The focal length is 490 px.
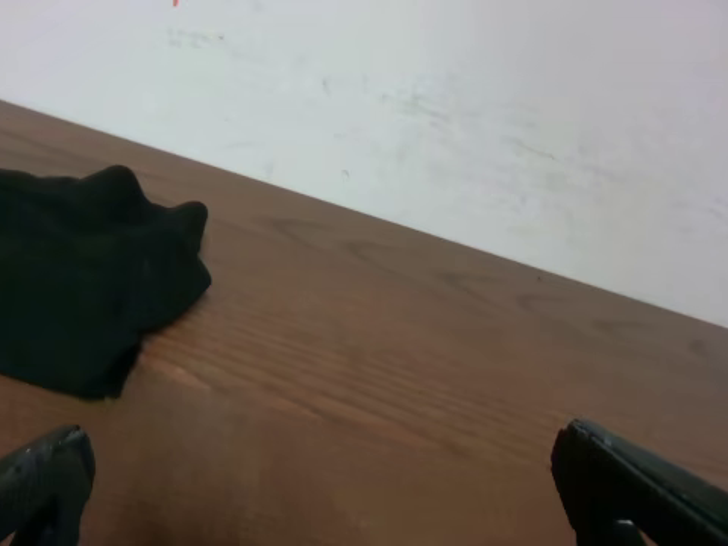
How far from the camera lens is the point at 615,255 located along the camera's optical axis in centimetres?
66.6

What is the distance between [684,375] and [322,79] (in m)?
0.507

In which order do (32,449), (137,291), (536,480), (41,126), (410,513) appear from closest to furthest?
(32,449) → (410,513) → (137,291) → (536,480) → (41,126)

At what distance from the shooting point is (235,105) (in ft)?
1.805

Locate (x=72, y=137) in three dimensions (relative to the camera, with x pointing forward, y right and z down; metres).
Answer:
(0.523, -0.327, -0.152)

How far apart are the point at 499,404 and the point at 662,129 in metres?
0.398

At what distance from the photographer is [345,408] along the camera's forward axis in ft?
1.095

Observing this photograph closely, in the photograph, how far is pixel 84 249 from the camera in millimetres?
309

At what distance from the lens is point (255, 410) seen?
0.999 ft

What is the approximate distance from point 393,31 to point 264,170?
212 millimetres

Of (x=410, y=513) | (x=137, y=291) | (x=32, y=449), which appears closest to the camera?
(x=32, y=449)

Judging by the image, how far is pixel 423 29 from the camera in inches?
20.43

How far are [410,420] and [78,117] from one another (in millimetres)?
509

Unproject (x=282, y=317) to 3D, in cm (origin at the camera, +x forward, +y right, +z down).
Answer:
(39.2, -6.6, 3.6)

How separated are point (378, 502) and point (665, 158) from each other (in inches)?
21.14

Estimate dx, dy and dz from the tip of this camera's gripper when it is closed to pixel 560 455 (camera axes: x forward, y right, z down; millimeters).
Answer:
(3, 46, 1)

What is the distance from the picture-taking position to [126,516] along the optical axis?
223 mm

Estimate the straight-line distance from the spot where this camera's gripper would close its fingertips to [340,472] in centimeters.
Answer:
21.2

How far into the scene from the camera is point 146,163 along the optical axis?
53.3cm

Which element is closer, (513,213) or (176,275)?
(176,275)

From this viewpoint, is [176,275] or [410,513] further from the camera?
[176,275]

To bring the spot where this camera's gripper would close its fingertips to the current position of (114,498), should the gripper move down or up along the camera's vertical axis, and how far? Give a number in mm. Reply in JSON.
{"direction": "down", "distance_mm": 75}

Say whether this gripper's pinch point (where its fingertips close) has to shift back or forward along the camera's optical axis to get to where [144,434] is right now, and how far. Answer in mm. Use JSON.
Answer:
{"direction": "forward", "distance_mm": 168}

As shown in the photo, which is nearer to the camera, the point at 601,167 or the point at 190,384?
the point at 190,384

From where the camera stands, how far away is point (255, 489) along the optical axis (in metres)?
0.261

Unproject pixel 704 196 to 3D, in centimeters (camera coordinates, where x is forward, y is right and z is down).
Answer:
(62.6, 41.1, -9.3)

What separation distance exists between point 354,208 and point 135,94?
0.941 feet
